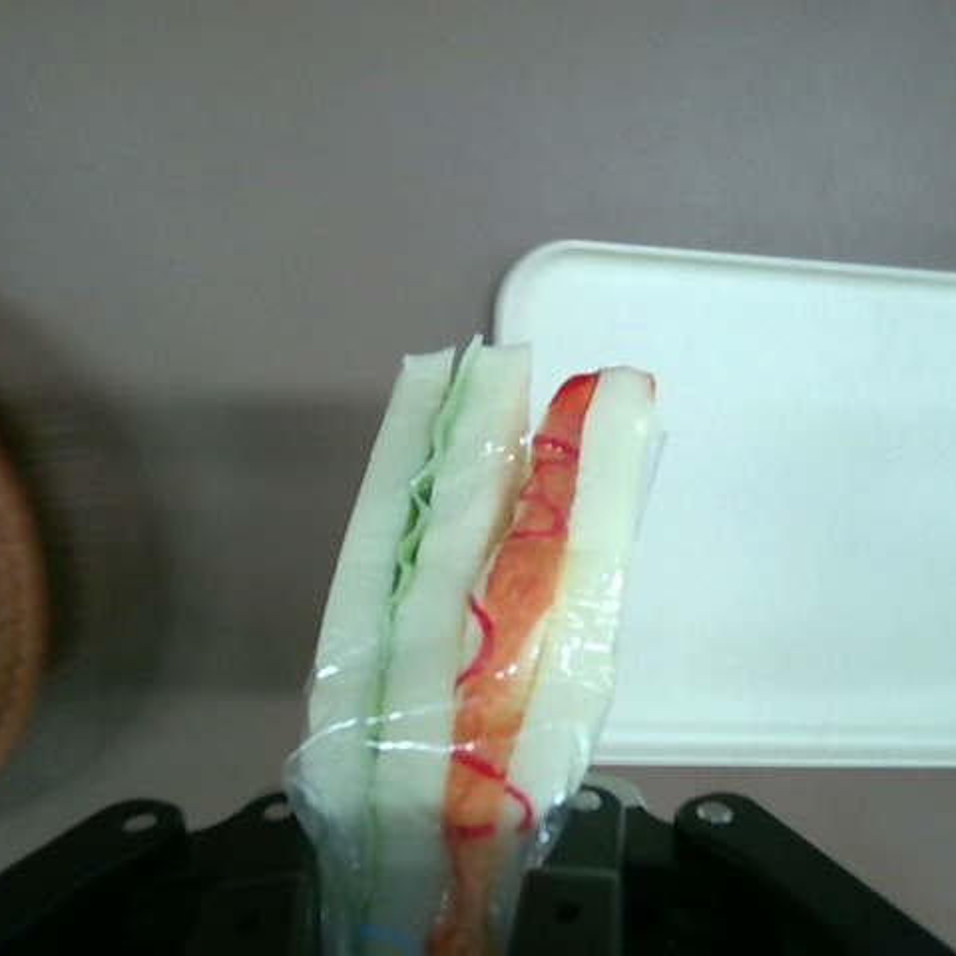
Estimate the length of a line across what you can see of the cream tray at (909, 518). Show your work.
Physical size ≈ 27.3 cm
Edges: (838, 765), (843, 265)
Size in the image = √((843 - 838)² + (765 - 265)²) = 500 px
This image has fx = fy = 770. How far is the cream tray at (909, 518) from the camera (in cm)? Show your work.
Distance from the camera = focal length × physical size / size in the image = 770 × 27.3 / 500 = 42.0 cm
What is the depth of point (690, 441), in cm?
38.2
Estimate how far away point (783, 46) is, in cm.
34.2
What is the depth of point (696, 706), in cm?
41.9
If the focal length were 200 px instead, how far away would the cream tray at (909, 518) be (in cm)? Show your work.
Distance from the camera = focal length × physical size / size in the image = 200 × 27.3 / 500 = 10.9 cm
